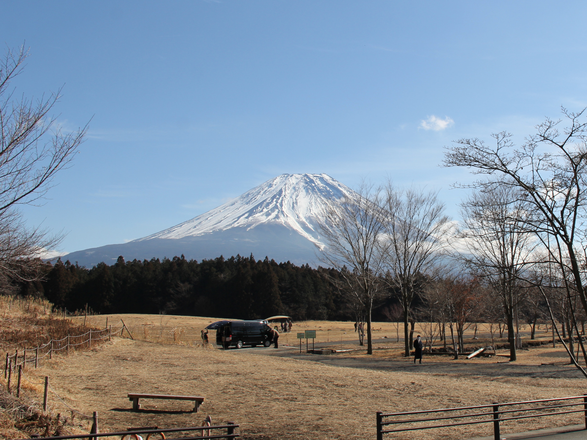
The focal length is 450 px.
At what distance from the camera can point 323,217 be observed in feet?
96.2

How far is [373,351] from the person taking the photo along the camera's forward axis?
28.3 metres

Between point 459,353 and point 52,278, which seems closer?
point 459,353

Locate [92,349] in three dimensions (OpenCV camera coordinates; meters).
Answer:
(-8.86, 5.71, 19.95)

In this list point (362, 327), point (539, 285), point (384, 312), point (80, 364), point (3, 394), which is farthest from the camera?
point (384, 312)

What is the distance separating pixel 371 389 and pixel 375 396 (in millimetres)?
1035

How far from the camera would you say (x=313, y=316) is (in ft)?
253

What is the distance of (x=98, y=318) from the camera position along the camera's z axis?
47.0 m

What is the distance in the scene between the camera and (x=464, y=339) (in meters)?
39.8

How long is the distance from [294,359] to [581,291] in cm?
1643

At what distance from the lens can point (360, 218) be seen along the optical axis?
26.7m

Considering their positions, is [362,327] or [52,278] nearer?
[362,327]

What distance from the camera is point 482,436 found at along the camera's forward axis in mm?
7965

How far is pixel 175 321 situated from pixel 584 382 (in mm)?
45708

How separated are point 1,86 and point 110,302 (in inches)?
2769

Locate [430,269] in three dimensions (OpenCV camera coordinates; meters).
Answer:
(9.34, 3.40, 30.91)

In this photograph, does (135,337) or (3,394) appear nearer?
(3,394)

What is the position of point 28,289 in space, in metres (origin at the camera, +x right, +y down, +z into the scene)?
(-37.64, 9.92, 64.25)

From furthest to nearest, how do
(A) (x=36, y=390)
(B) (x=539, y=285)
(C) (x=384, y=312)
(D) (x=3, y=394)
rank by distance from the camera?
(C) (x=384, y=312), (A) (x=36, y=390), (D) (x=3, y=394), (B) (x=539, y=285)

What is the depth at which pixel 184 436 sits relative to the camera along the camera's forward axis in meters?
8.59

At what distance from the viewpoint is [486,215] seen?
745cm

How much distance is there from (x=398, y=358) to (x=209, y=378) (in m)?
13.1

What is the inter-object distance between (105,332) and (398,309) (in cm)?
3897
